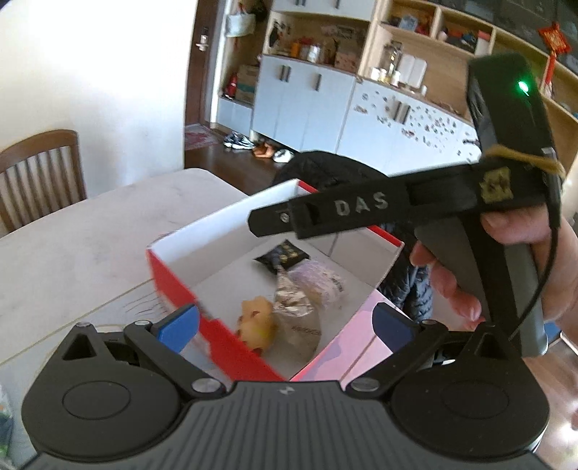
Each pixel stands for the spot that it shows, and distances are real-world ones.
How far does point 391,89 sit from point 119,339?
6.585 feet

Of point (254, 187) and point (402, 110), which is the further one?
point (254, 187)

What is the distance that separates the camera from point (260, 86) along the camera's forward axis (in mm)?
2286

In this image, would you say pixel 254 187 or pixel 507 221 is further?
pixel 254 187

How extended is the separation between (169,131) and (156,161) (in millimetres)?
170

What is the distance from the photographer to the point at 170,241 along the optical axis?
305 millimetres

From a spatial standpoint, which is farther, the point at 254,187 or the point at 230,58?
the point at 230,58

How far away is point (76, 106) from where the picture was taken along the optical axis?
0.748 metres

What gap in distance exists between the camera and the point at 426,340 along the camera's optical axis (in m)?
0.077

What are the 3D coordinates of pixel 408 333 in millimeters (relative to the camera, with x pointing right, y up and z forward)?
(47, -36, 93)

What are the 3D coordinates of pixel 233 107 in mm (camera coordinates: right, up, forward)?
(-583, 1457, 2666)

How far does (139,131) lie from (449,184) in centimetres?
132.6

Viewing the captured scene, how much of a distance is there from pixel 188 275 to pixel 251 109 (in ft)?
8.420

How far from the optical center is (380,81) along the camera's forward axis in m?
1.636

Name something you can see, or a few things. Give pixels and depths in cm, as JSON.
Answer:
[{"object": "silver foil packet", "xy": [294, 302], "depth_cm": 32.0}, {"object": "pale table", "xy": [72, 253], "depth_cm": 37.1}, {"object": "yellow toy", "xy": [256, 319], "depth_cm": 31.0}, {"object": "black packet", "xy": [284, 255], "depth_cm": 43.0}]

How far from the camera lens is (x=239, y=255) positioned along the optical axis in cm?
44.6

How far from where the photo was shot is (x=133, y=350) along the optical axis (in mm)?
77

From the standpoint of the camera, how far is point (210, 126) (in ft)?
9.735
